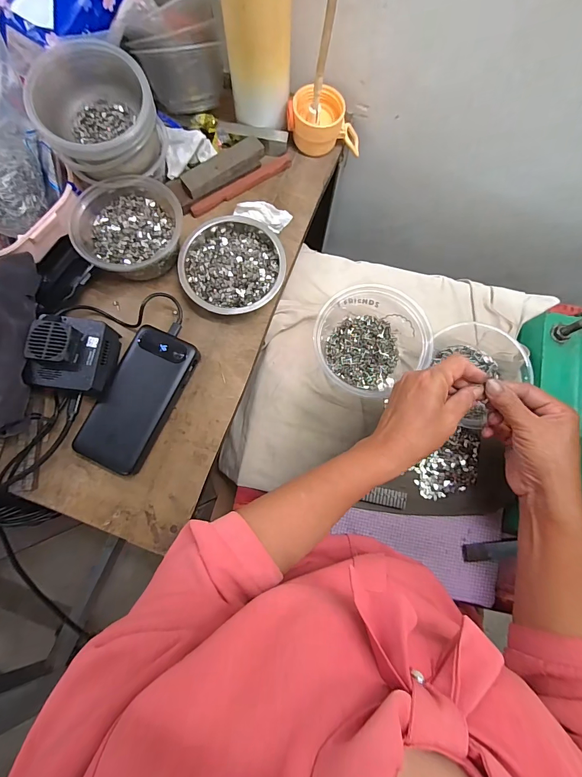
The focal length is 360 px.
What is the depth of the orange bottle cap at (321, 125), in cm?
46.4
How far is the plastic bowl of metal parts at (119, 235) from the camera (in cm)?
41.1
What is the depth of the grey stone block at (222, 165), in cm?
44.6
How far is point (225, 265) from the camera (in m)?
0.414
